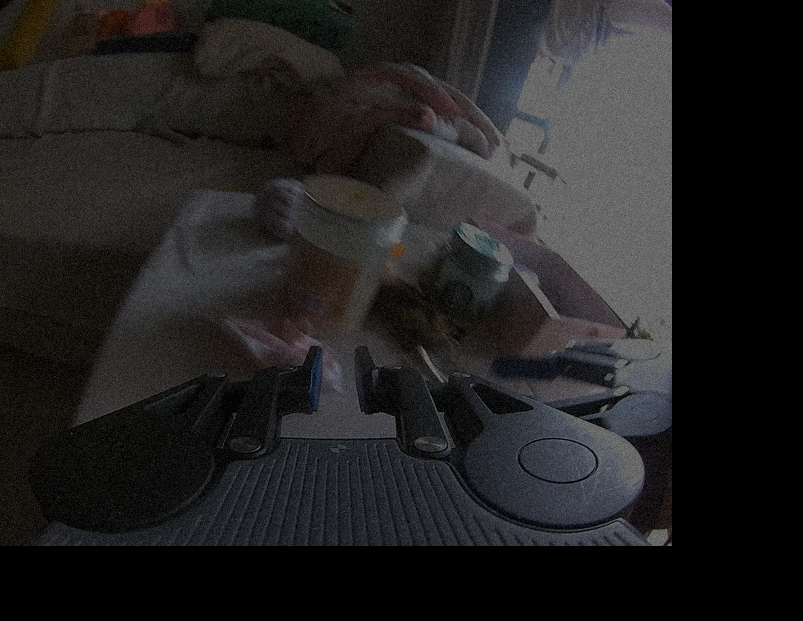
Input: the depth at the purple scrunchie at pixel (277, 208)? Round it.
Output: 31 cm.
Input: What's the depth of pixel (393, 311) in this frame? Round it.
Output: 26 cm.
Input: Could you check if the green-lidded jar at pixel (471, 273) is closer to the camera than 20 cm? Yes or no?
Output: No.
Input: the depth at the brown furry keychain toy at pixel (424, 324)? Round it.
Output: 25 cm.
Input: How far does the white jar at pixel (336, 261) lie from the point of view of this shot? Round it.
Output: 20 cm.
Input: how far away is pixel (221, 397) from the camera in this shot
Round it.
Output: 8 cm.
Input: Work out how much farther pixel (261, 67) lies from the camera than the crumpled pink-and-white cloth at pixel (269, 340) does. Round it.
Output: 54 cm.
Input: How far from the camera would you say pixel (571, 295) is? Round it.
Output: 38 cm.
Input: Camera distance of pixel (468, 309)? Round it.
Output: 28 cm.
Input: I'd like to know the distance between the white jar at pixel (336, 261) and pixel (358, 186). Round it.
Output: 6 cm.
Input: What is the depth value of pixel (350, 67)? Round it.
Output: 98 cm.
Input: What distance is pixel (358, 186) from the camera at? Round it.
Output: 22 cm.
